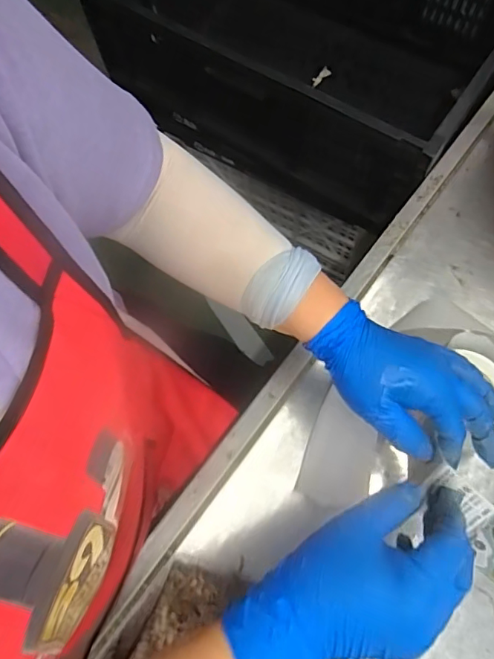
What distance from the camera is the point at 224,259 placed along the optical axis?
1.247 feet

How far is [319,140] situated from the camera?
2.071ft

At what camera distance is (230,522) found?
0.500 meters

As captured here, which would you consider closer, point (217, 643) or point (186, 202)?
point (217, 643)

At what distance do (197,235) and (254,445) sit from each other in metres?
0.219

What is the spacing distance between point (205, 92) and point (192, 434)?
1.619 feet

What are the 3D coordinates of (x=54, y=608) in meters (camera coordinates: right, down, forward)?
(-0.092, 0.129, 0.277)

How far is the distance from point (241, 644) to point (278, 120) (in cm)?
57.1

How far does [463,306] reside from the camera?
54.5cm

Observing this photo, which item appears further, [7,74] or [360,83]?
[360,83]

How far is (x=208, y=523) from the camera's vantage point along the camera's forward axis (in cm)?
49.6

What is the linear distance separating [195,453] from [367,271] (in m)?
0.260

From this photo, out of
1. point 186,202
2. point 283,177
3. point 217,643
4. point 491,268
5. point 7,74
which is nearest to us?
point 7,74

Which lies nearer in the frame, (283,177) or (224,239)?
(224,239)

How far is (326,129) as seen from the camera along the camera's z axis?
0.603 metres

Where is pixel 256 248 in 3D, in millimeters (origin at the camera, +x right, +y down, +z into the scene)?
(8, -64, 372)

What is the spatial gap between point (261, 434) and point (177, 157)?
0.888 ft

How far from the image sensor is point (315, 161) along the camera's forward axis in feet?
2.223

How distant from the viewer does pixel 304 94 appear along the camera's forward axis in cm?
57.3

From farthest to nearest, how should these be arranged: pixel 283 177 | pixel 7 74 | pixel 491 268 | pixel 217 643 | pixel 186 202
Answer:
pixel 283 177
pixel 491 268
pixel 186 202
pixel 217 643
pixel 7 74

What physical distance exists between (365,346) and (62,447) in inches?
8.77

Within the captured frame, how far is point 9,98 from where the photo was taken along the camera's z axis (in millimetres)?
207

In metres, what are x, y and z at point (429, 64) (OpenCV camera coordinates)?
(0.334, -0.484, 0.822)
